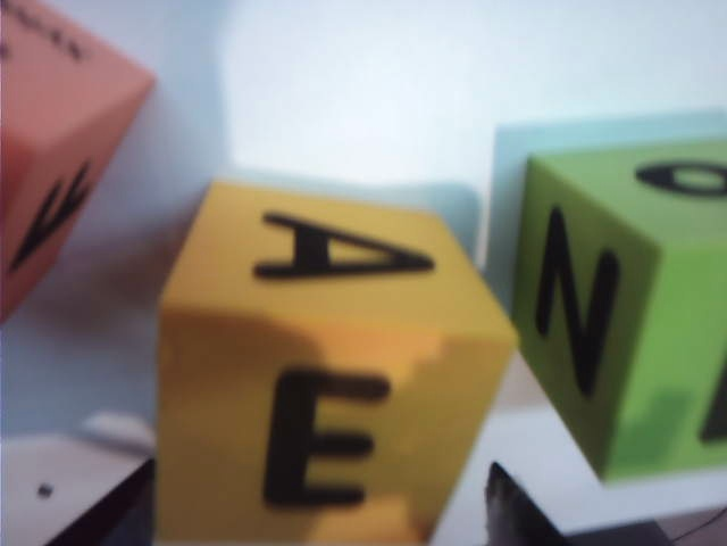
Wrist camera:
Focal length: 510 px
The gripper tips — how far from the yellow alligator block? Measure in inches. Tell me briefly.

Approximately 1.3 in.

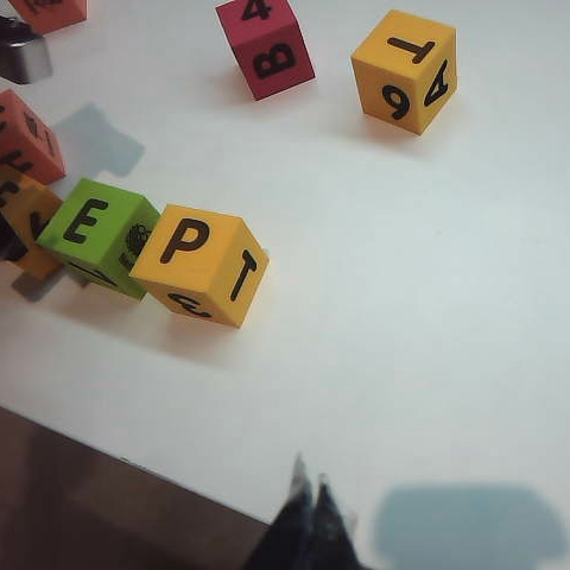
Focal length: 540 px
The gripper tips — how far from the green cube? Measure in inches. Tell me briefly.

Approximately 11.2 in.

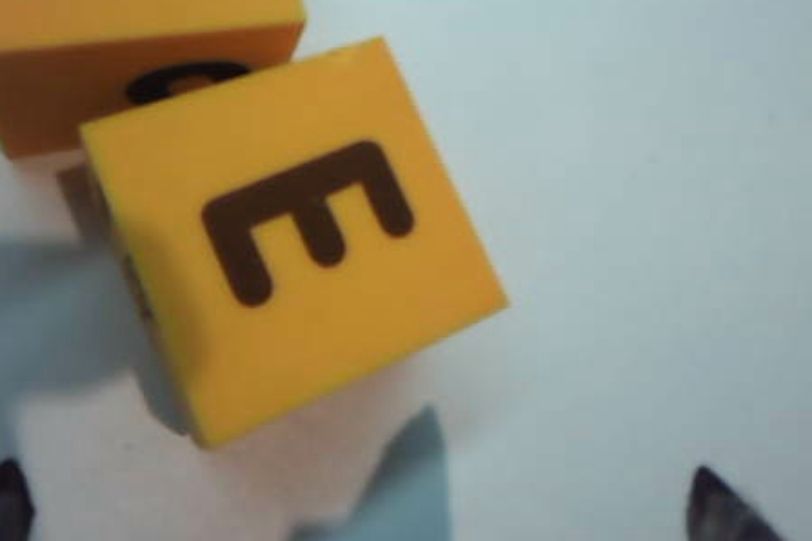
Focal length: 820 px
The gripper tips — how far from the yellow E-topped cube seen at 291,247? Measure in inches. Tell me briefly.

Approximately 1.5 in.

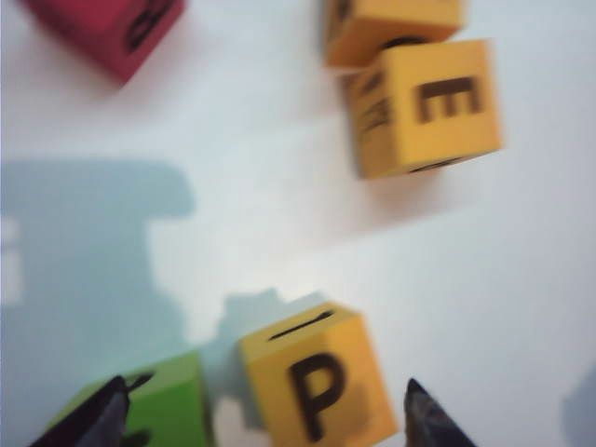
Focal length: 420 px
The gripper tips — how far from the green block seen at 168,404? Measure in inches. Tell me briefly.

Approximately 3.0 in.

